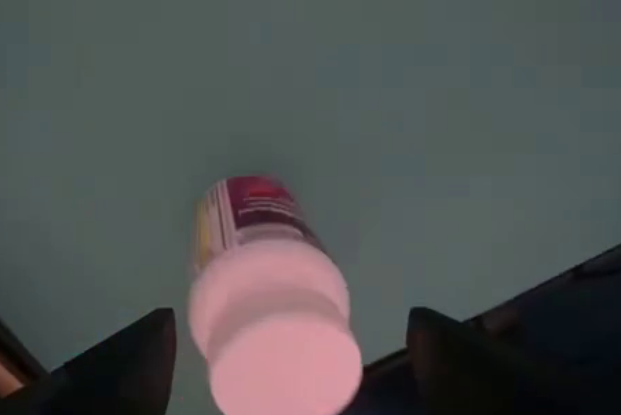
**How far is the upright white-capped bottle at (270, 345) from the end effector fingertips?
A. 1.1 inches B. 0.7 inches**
A

